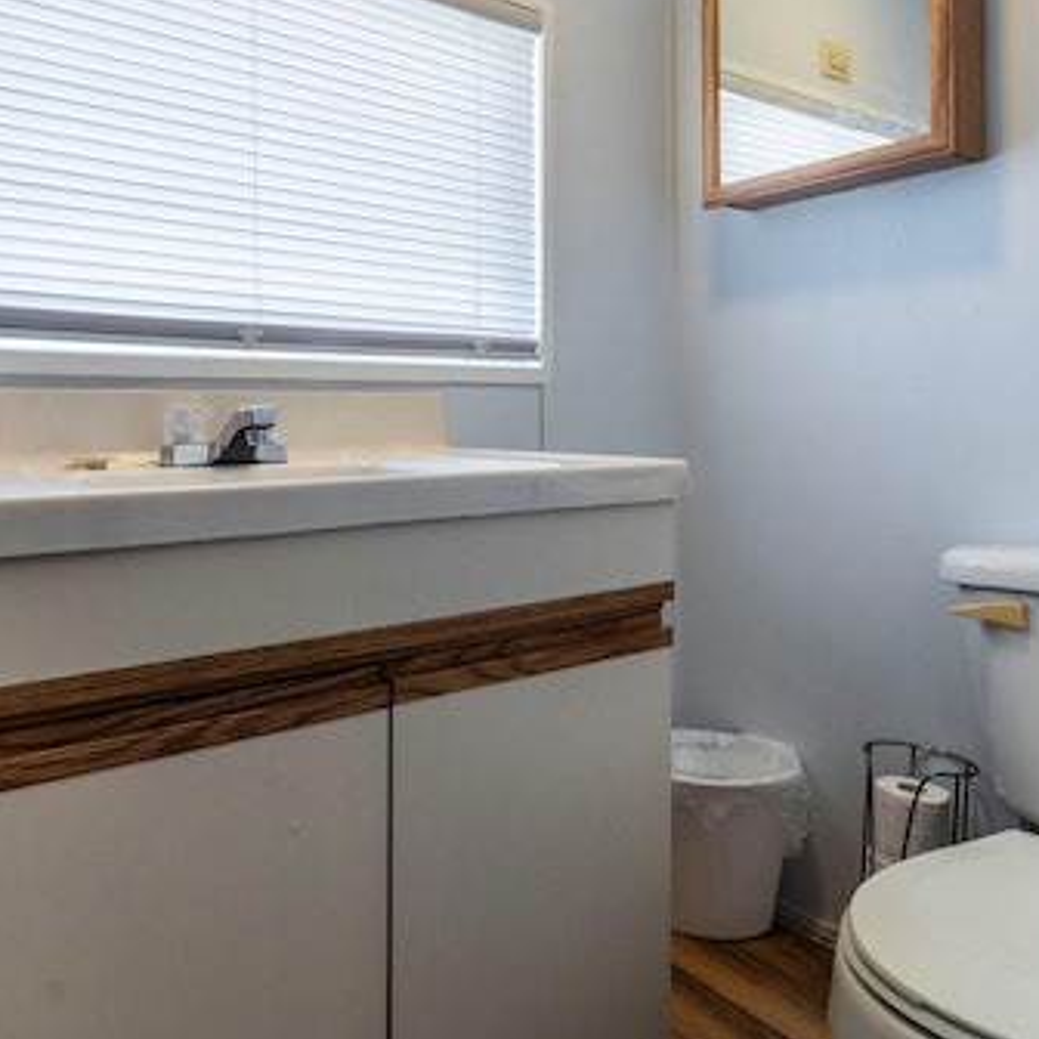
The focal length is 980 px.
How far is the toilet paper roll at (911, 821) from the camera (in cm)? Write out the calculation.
Edges: (880, 775), (880, 868)
Actual span ≈ 14.2 cm
Span in pixels = 868 - 775 = 93 px
Depth = focal length * actual span / span in pixels = 980 * 14.2 / 93 = 149.6 cm
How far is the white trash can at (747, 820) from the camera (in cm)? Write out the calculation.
Edges: (739, 732), (739, 940)
Actual span ≈ 36.1 cm
Span in pixels = 940 - 732 = 208 px
Depth = focal length * actual span / span in pixels = 980 * 36.1 / 208 = 170.1 cm
